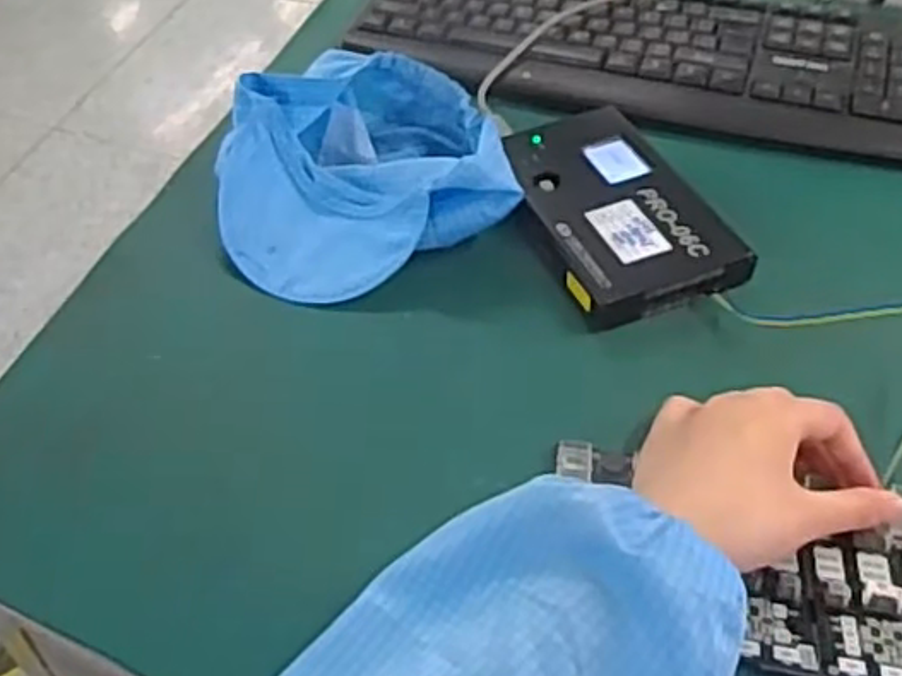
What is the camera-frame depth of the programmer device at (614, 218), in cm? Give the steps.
Edges: (595, 109), (661, 307)
True size across the line of sight: about 13.0 cm
Size in the image = sqrt((661 - 595)^2 + (307 - 109)^2) = 209 px
Focal length: about 990 px
Distance = focal length * true size / size in the image = 990 * 13.0 / 209 = 61.6 cm
